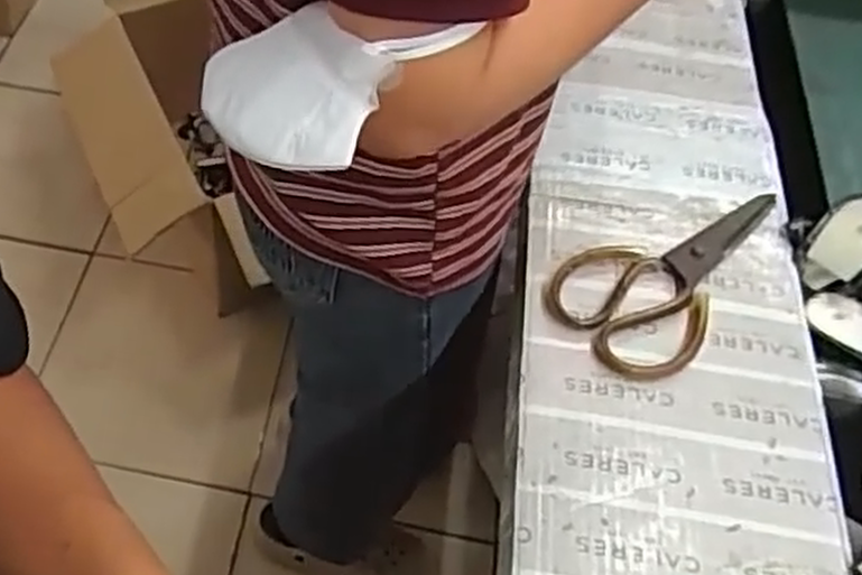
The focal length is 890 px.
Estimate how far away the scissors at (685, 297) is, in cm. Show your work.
Opposite edges: (547, 282), (770, 212)
Physical span across the view ≈ 16.8 cm
Apparent span = √((770 − 547)² + (282 − 212)²) = 234 px
Distance from the camera = focal length × physical span ÷ apparent span = 890 × 16.8 ÷ 234 = 63.9 cm
